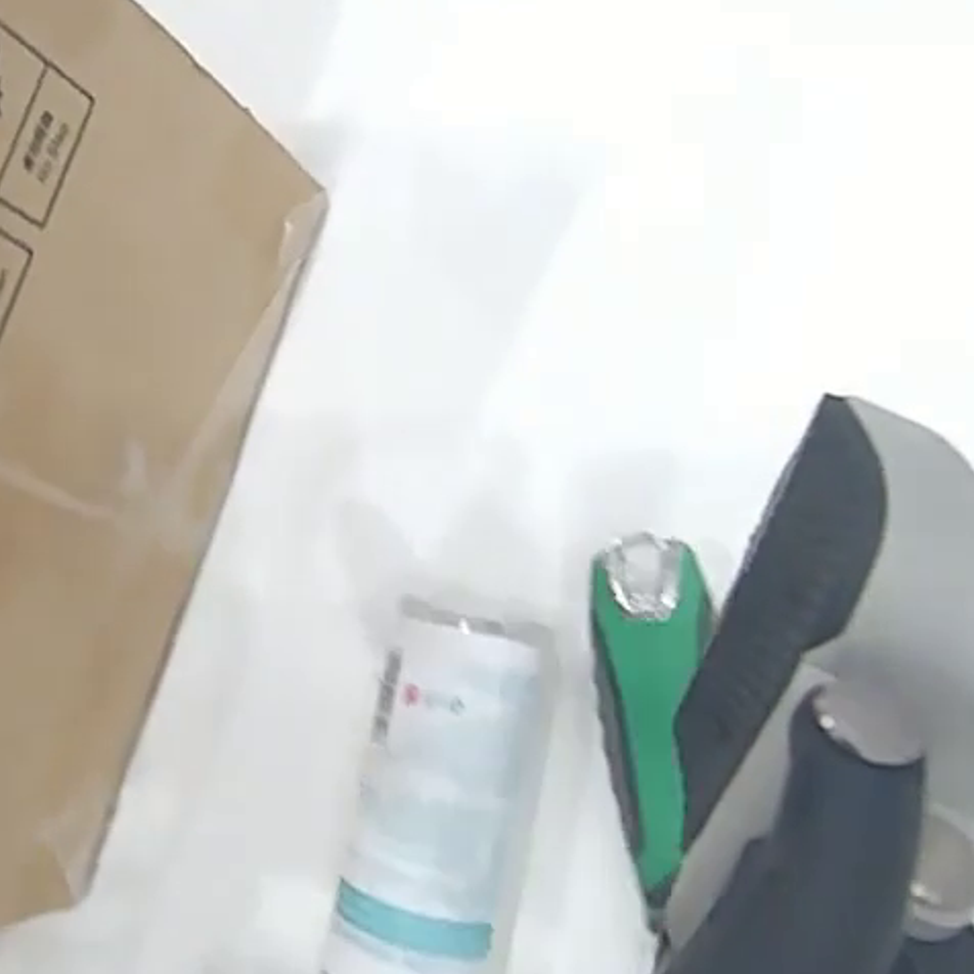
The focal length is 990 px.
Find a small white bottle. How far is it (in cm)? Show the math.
Position in the image: (453, 766)
Endpoints: (356, 808), (526, 843)
Apparent size = √((526 − 356)² + (843 − 808)²) = 174 px
True size ≈ 3.8 cm
Distance = focal length × true size / apparent size = 990 × 3.8 / 174 = 21.6 cm
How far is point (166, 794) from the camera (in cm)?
28.6
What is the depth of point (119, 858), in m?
0.287
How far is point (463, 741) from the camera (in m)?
0.215
